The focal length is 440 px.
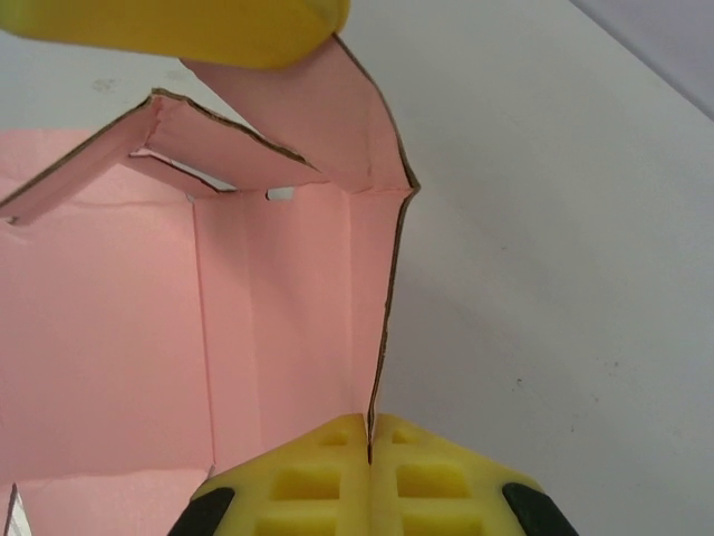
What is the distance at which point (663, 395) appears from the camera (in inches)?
11.43

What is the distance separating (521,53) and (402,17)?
113mm

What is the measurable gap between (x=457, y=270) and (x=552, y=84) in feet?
0.68

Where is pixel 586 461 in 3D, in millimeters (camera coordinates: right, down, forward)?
(141, 121, 269)

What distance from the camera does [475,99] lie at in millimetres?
364

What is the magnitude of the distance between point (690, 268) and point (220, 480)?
0.38 meters

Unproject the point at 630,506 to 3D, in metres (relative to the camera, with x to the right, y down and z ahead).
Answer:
(0.165, 0.145, 0.262)

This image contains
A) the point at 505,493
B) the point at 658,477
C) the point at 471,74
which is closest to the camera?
the point at 505,493

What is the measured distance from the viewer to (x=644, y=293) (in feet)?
1.04

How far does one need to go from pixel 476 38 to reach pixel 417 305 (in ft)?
0.86

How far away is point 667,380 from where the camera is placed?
0.29 m

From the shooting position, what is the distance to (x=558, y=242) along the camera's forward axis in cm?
32.3

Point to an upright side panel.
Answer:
(301, 290)

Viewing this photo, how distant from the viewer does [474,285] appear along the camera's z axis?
0.30 metres

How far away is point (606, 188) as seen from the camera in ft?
1.14

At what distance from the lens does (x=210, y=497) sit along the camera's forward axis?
0.204 feet

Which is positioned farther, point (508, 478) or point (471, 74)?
point (471, 74)

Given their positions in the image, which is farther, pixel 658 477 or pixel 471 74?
pixel 471 74
